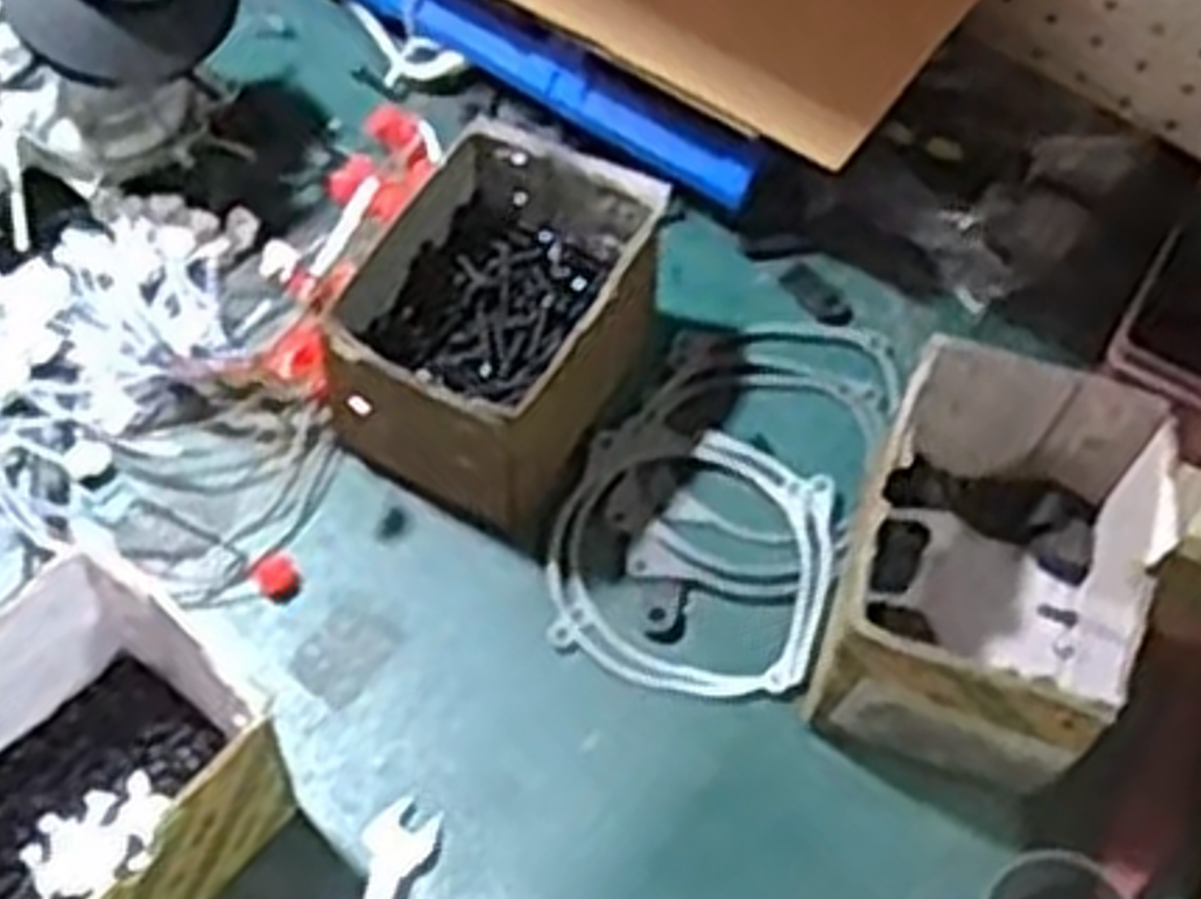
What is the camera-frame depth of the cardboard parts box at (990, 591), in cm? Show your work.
Opposite edges: (1070, 367), (942, 770)
True size across the view ≈ 17.0 cm
Apparent size = √((1070 − 942)² + (770 − 367)²) = 423 px
Focal length ≈ 1860 px
Depth = focal length × true size ÷ apparent size = 1860 × 17.0 ÷ 423 = 74.8 cm
